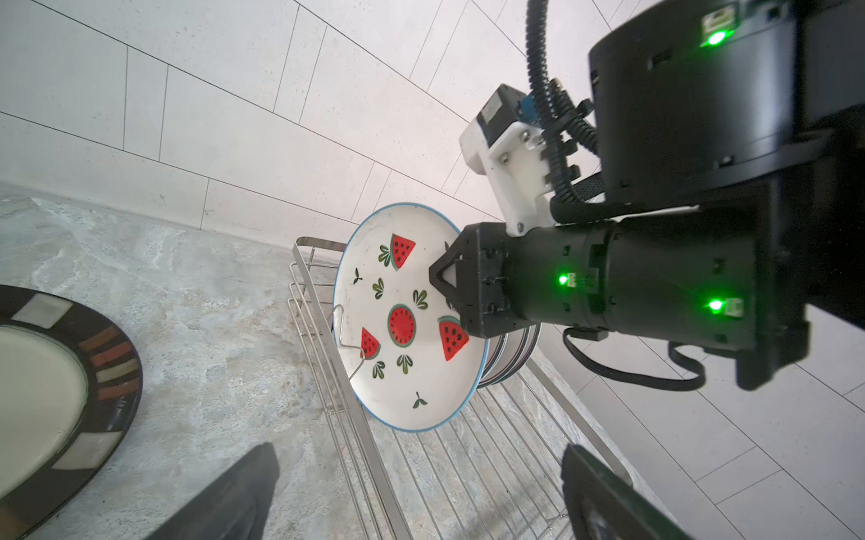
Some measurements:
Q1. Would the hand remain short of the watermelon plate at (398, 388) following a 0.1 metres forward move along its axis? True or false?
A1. true

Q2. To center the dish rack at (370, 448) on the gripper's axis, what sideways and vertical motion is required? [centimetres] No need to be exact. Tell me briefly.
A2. Go 3 centimetres left and 11 centimetres down.

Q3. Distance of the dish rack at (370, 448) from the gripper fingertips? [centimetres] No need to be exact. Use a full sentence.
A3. The straight-line distance between the gripper tips and the dish rack at (370, 448) is 15 centimetres.

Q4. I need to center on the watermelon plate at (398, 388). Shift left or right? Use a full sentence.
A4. For alignment with the watermelon plate at (398, 388), the direction of travel is left.

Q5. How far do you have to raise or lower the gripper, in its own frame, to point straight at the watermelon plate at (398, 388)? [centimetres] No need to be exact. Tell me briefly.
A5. Shift 13 centimetres down.

